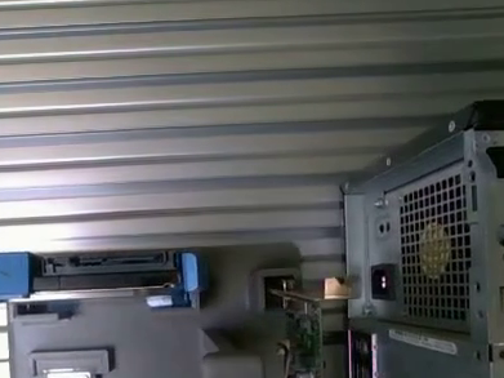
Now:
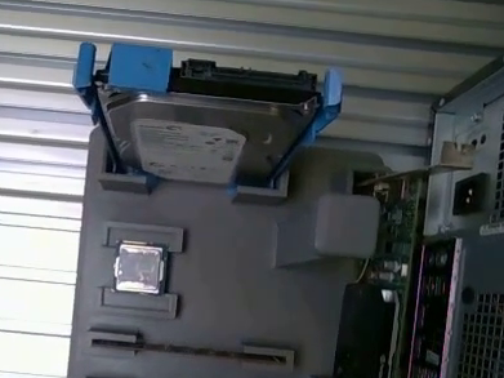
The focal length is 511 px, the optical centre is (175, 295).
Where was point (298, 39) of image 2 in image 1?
[198, 138]
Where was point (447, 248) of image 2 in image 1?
[367, 340]
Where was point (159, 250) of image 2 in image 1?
[86, 375]
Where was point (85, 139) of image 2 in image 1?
hidden
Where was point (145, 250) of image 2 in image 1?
out of view
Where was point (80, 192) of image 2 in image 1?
[4, 324]
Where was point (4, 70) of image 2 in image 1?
out of view
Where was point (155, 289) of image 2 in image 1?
out of view
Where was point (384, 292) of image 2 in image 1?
out of view
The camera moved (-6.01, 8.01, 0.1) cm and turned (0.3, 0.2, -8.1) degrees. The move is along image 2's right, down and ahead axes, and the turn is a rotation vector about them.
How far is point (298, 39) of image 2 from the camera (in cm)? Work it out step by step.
Same point in image 1: (198, 138)
Lens distortion: small
Corrected for the turn = (198, 138) rotated by (-0.3, -0.2, 8.1) degrees = (218, 146)
Disparity in y = 146 - 39 = 107 px
Pixels from centre = 146 - 295 = -149 px
Depth = (focal length × move down - pixels from centre × move ahead) / disparity = (511 × 8.01 - (-149) × 0.1) / 107 = (4093.11 - (-14.9)) / 107 = 4108.01 / 107 = 38.4 cm
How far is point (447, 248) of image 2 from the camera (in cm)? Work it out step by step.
Same point in image 1: (367, 340)
Lens distortion: small
Corrected for the turn = (367, 340) rotated by (-0.3, -0.2, 8.1) degrees = (357, 369)
Disparity in y = 369 - 248 = 121 px
Pixels from centre = 369 - 295 = 74 px
Depth = (focal length × move down - pixels from centre × move ahead) / disparity = (511 × 8.01 - 74 × 0.1) / 121 = (4093.11 - 7.4) / 121 = 4085.71 / 121 = 33.8 cm
